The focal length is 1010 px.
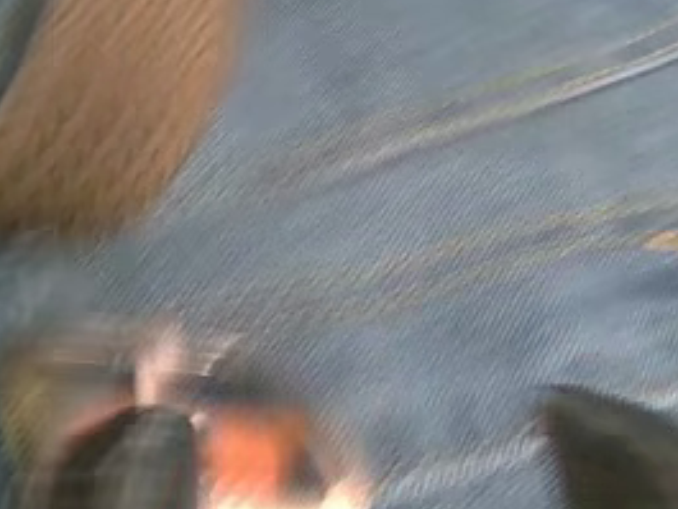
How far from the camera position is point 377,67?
21.9cm

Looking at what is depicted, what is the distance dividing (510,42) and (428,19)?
0.064 feet

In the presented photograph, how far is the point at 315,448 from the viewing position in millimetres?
153

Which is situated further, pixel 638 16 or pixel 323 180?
pixel 638 16

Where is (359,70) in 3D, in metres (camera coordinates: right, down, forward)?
(0.004, -0.039, 0.217)

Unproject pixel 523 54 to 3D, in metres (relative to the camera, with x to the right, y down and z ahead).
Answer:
(0.041, -0.044, 0.232)

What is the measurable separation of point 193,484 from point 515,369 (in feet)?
0.335

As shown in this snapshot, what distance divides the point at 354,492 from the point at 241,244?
0.051 metres

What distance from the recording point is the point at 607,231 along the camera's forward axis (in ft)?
0.656

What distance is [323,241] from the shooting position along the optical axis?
0.604ft

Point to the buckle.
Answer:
(249, 487)

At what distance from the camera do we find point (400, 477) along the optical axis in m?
0.155

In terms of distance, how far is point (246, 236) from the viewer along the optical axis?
18.0 centimetres

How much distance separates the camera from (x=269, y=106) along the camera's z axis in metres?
0.203

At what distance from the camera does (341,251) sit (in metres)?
0.183

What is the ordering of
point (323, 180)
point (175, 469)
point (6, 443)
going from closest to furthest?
point (175, 469) → point (6, 443) → point (323, 180)

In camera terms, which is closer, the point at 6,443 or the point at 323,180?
the point at 6,443

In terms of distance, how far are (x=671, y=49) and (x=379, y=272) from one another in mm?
105
